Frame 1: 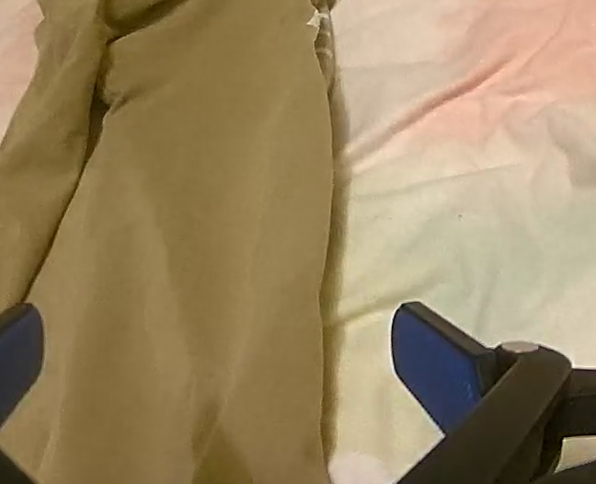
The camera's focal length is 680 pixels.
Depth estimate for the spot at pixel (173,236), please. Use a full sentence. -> From the lens, the spot at pixel (173,236) is about 28.4 cm away.
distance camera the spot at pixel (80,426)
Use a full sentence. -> The spot at pixel (80,426) lies at roughly 23.1 cm from the camera.
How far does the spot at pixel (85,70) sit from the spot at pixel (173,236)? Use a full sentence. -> The spot at pixel (85,70) lies at a distance from the spot at pixel (173,236) of about 15.9 cm.
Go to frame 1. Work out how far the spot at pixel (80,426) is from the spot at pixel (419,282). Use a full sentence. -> The spot at pixel (419,282) lies at a distance from the spot at pixel (80,426) of about 12.9 cm.
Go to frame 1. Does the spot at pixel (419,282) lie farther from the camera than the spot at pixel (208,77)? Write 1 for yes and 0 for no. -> 0
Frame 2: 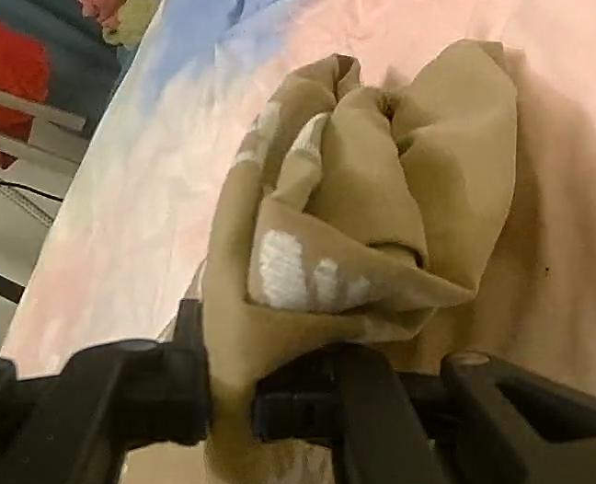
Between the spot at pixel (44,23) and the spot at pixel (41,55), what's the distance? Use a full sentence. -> Taking depth into account, the spot at pixel (44,23) and the spot at pixel (41,55) are 30.8 cm apart.
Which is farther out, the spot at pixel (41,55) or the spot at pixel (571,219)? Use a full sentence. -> Of the spot at pixel (41,55) and the spot at pixel (571,219), the one sitting further away is the spot at pixel (41,55).
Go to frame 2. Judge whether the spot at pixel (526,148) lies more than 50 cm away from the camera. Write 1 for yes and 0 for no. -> 0
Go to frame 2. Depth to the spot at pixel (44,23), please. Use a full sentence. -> The spot at pixel (44,23) sits 148.0 cm from the camera.
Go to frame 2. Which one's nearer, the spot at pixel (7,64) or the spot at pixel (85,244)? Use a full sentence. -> Between the spot at pixel (7,64) and the spot at pixel (85,244), the one more in the foreground is the spot at pixel (85,244).
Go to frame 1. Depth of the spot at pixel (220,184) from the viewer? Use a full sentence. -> The distance from the camera to the spot at pixel (220,184) is 29.1 cm.
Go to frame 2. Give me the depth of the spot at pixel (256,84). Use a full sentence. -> The spot at pixel (256,84) lies at roughly 40.6 cm from the camera.
